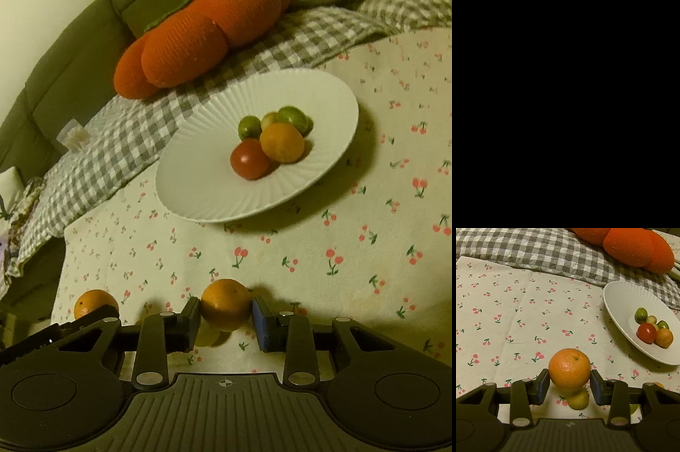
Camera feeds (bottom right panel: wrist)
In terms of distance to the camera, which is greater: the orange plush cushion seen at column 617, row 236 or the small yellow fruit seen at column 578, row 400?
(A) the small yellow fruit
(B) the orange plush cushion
B
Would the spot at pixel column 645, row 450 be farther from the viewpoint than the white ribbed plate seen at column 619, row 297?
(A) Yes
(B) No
B
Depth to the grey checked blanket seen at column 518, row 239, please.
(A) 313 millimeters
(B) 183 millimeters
A
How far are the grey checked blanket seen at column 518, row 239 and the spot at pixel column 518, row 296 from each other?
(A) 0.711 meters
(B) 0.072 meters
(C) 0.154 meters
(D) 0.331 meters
C
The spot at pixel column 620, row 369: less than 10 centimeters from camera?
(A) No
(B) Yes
A
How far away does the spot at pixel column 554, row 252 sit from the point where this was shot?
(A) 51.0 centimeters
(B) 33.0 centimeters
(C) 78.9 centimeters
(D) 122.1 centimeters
B
